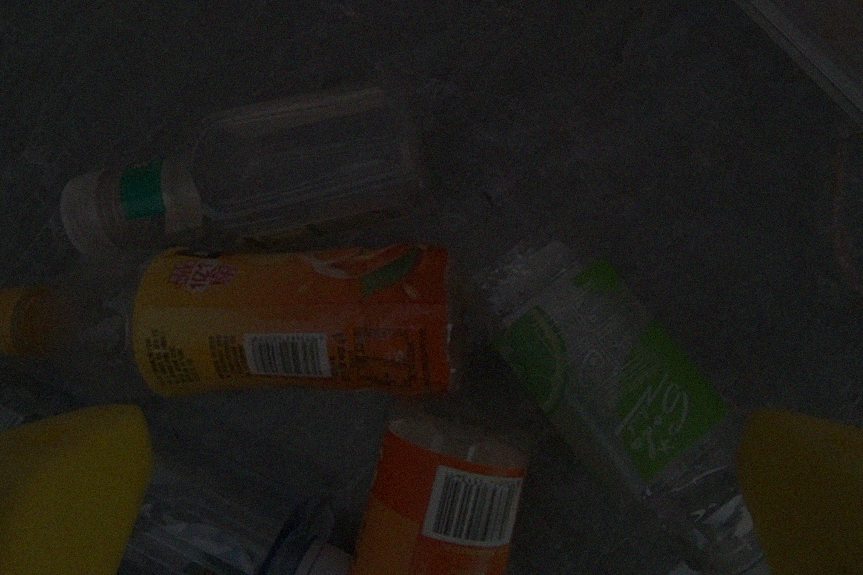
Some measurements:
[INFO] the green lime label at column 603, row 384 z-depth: 214 mm
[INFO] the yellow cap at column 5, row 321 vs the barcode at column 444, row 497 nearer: the barcode
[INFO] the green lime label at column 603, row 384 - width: 73 mm
